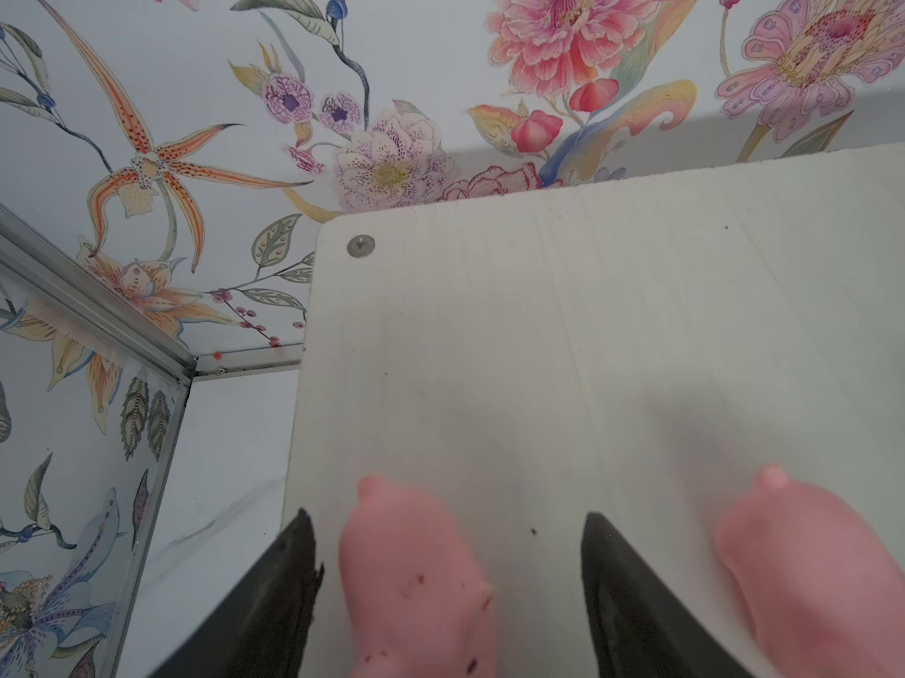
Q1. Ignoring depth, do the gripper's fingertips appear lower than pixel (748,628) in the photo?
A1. no

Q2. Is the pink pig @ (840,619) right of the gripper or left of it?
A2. right

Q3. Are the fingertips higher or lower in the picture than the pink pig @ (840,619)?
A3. higher

